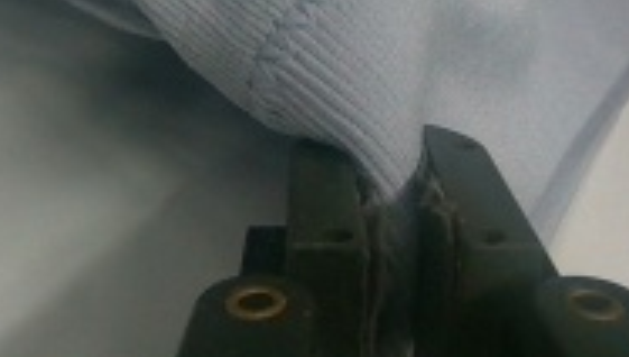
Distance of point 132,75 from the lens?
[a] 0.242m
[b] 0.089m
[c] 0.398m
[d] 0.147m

d

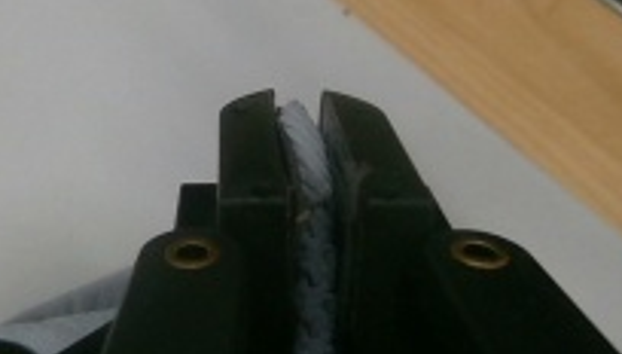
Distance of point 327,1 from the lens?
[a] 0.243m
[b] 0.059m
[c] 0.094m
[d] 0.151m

a

